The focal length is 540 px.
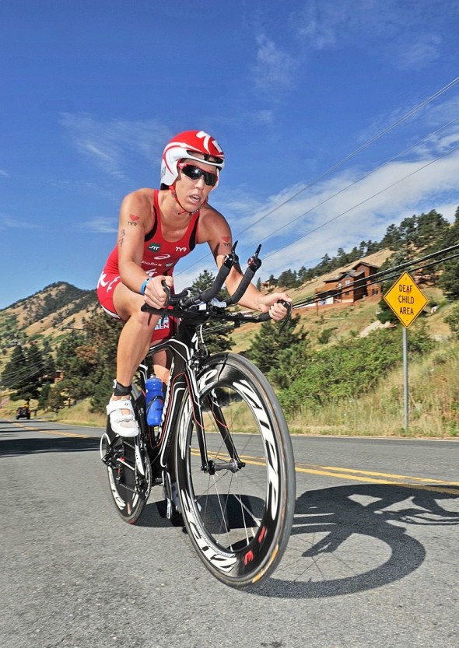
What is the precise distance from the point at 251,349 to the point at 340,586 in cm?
4910

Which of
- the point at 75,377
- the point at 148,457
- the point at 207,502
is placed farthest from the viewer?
the point at 75,377

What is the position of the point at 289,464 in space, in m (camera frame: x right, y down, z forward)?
(0.23, 0.53, 2.05)

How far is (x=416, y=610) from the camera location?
2.02 meters

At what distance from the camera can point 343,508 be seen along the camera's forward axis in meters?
3.76

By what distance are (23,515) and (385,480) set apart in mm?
3129

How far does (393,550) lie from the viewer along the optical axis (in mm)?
2742

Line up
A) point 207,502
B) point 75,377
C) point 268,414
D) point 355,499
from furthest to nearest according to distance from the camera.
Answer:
point 75,377
point 355,499
point 207,502
point 268,414

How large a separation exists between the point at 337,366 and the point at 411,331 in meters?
12.6

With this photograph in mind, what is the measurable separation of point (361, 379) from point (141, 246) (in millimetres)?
17981

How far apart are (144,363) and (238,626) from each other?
2.08 metres

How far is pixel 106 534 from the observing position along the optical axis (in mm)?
3473

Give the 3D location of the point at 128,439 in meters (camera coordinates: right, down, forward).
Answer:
(-0.69, 0.78, 3.69)

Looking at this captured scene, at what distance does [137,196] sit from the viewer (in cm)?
314

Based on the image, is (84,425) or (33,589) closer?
(33,589)

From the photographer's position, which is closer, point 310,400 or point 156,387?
point 156,387

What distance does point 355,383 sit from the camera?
19875 mm

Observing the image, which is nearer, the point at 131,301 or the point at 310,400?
the point at 131,301

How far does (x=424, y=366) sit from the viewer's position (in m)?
17.4

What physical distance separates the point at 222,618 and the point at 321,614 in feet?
1.21

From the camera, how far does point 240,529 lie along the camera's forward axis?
96.0 inches

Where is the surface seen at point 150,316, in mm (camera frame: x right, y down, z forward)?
(-465, -41, 3191)

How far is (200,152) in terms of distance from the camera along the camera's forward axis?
9.41 ft
